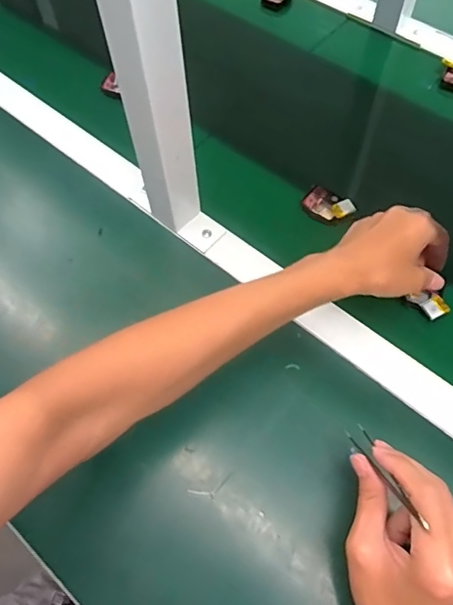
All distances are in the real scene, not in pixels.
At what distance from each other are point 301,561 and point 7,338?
13.60 inches

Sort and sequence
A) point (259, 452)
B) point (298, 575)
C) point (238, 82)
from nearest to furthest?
point (298, 575) < point (259, 452) < point (238, 82)

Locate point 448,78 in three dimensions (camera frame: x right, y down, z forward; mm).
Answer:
(283, -286, 618)

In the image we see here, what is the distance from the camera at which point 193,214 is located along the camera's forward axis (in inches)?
20.70

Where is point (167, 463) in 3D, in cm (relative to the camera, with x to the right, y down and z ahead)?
(-5.1, 14.1, 42.5)

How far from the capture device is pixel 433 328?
472 mm

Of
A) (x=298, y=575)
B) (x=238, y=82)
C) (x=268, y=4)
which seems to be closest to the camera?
(x=298, y=575)

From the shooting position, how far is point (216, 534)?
0.392 m

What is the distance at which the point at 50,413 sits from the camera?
11.53 inches

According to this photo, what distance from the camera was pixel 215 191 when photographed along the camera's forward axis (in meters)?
0.618

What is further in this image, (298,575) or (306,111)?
(306,111)

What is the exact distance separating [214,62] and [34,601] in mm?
611

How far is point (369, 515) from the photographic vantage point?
0.337 m

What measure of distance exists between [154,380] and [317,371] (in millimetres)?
174

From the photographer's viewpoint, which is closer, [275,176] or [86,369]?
[86,369]

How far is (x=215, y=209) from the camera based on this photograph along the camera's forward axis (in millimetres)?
625

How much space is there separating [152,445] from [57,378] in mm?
157

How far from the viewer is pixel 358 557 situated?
322 mm

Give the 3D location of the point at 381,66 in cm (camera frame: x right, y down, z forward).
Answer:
(22.2, -33.8, 69.2)

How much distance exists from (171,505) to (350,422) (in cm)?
16.9

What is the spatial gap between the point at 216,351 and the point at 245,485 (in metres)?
0.131

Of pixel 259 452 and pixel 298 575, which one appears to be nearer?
pixel 298 575

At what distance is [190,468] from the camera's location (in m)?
0.421
